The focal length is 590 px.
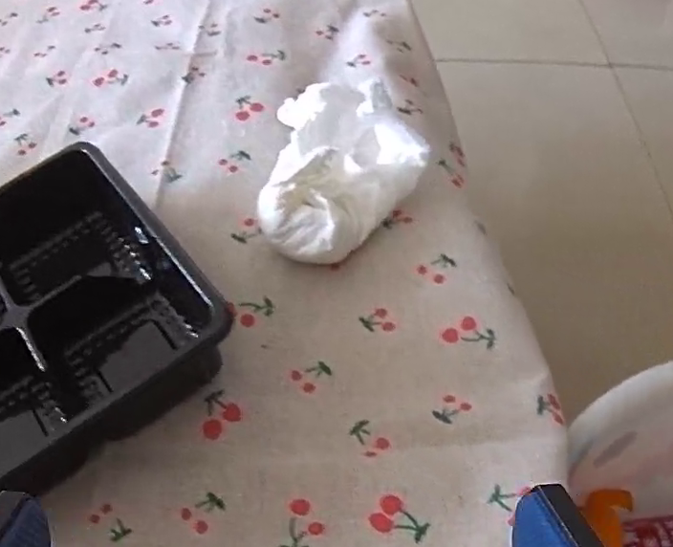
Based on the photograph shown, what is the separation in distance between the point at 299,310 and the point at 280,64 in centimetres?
14.3

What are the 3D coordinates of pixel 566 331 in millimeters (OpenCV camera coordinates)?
(210, 51, 610)

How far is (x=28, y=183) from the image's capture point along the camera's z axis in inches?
9.74

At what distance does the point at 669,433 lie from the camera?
10.57 inches

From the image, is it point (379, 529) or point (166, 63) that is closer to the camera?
point (379, 529)

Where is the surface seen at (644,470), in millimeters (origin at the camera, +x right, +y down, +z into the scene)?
(145, 90, 295)

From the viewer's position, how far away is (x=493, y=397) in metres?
0.228

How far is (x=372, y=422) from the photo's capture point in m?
0.224

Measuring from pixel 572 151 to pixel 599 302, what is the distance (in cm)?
20.3

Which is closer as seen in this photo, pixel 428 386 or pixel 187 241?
pixel 428 386

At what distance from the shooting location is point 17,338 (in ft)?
0.714

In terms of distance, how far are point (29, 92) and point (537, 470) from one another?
0.298 metres

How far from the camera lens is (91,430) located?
0.194 m

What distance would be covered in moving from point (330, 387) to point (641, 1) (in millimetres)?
979

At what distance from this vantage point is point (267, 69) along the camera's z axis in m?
0.329

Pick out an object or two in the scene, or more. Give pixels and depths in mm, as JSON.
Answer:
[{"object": "tray", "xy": [37, 323], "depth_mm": 221}]

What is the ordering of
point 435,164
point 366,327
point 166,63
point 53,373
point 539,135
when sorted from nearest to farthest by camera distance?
point 53,373, point 366,327, point 435,164, point 166,63, point 539,135

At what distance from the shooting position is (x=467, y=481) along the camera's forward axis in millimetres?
207
